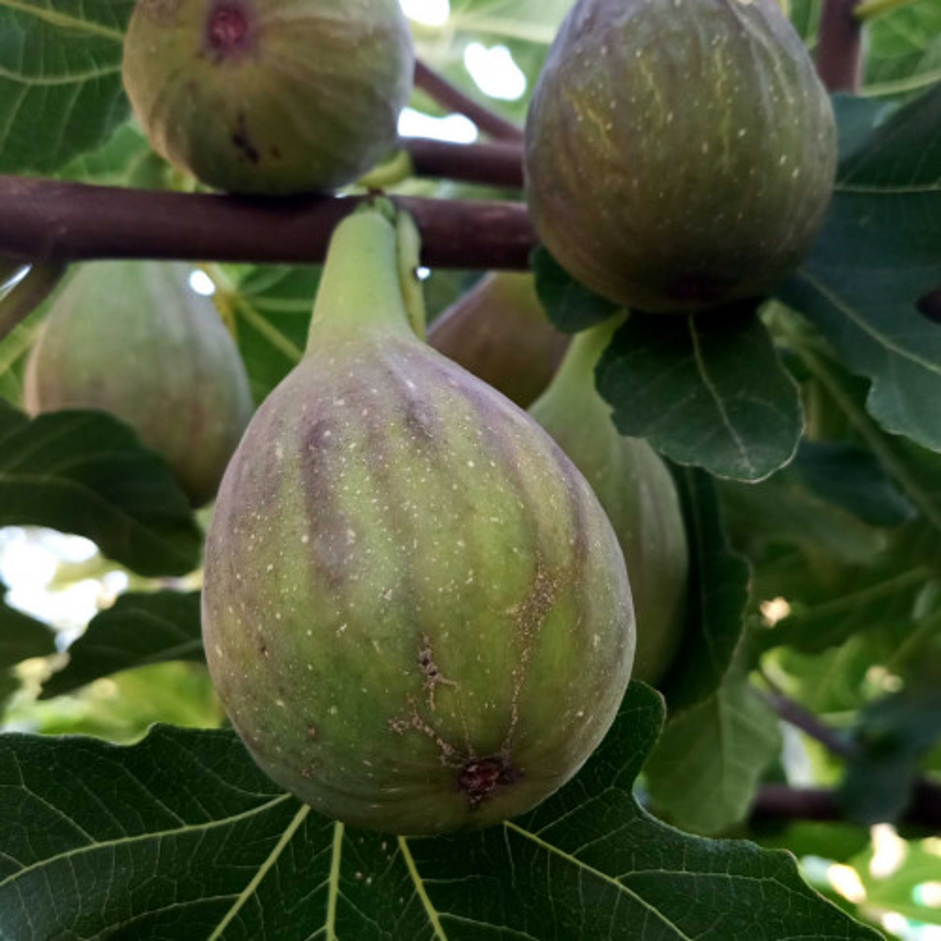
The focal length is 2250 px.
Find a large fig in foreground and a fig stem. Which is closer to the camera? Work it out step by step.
Large fig in foreground: at (407, 576), depth ≈ 22.8 cm
Fig stem: at (360, 277), depth ≈ 27.7 cm
Depths: 22.8 < 27.7
Closer to the camera: large fig in foreground
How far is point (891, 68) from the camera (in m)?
0.395
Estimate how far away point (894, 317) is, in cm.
31.3
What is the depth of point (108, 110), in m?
0.343
